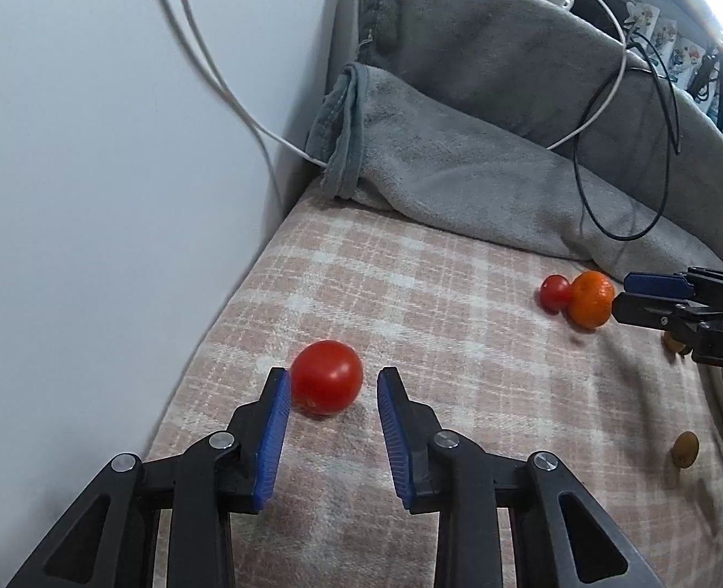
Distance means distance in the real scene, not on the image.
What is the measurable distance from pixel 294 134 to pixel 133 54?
16.0 centimetres

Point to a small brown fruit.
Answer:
[685, 449]

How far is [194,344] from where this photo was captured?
0.527 feet

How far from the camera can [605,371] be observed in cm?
18.3

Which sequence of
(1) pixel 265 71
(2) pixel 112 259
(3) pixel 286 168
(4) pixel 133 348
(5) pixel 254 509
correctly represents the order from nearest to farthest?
(5) pixel 254 509, (2) pixel 112 259, (4) pixel 133 348, (1) pixel 265 71, (3) pixel 286 168

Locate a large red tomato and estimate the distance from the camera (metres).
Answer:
(327, 384), 0.127 metres

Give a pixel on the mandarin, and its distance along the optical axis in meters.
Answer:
(592, 299), 0.190 meters

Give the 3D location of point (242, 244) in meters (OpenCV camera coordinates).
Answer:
(-0.071, -0.030, 0.191)

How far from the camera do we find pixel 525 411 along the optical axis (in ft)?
0.512

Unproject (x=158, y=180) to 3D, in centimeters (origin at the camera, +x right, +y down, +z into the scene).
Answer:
(-7.4, -4.2, 10.1)

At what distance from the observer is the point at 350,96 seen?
192 mm

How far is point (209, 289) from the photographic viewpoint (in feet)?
0.538

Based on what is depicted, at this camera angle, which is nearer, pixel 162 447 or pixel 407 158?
pixel 162 447

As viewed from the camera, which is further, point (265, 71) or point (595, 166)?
point (595, 166)

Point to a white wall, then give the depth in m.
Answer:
[70, 148], 0.056 m

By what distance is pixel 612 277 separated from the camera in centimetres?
25.4

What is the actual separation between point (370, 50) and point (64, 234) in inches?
9.84

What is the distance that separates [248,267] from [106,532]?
0.597ft

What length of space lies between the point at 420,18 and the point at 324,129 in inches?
4.91

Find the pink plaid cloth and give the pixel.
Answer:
(449, 365)

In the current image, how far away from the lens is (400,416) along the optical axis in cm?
8.6

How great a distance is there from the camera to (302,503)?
11.2cm
